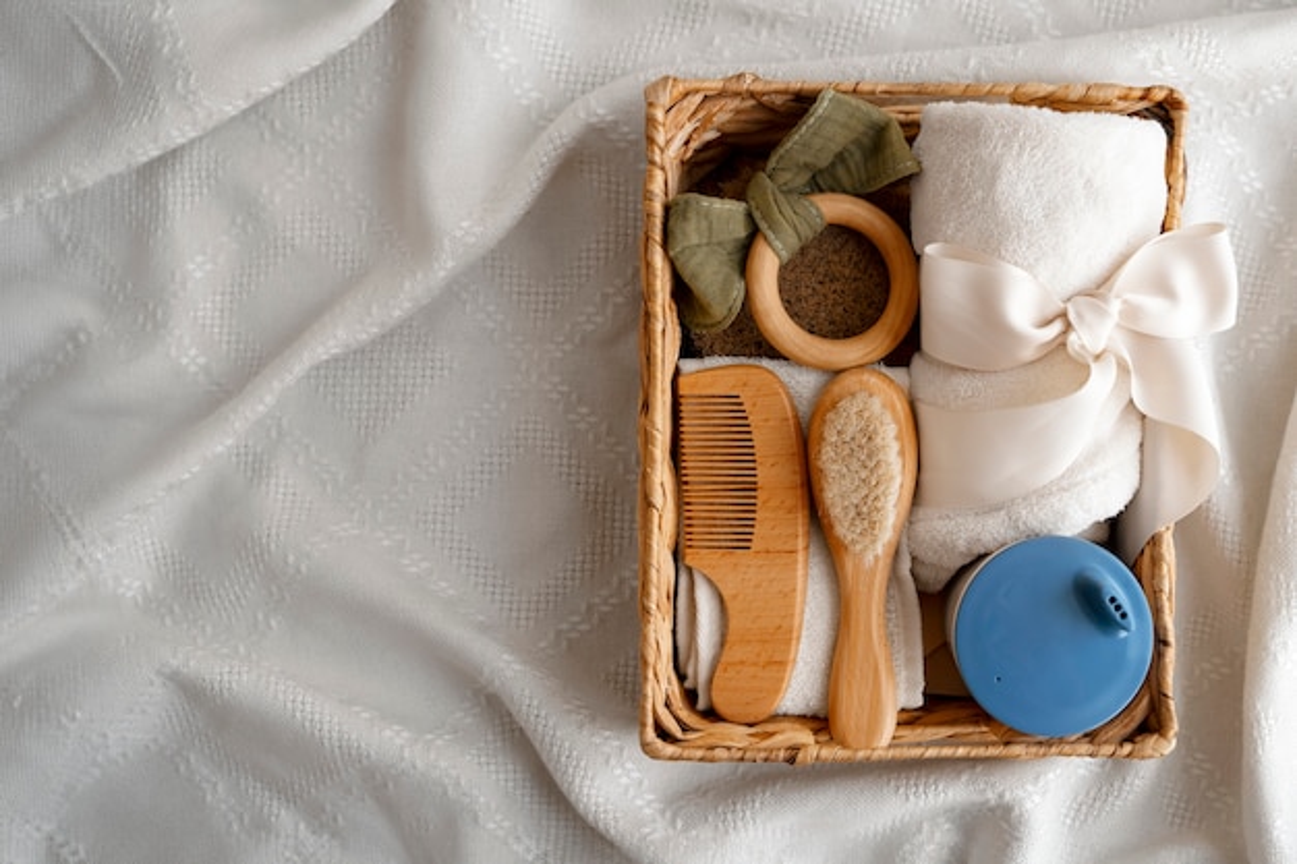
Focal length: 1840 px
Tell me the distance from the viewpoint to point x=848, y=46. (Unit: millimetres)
801 millimetres
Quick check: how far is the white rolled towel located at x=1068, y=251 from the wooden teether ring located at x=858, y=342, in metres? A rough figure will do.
0.09 metres
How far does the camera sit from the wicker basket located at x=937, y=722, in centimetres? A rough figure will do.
74 centimetres
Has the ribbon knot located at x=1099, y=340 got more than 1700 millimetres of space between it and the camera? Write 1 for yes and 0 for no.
0
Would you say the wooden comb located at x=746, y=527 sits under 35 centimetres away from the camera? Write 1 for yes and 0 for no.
0
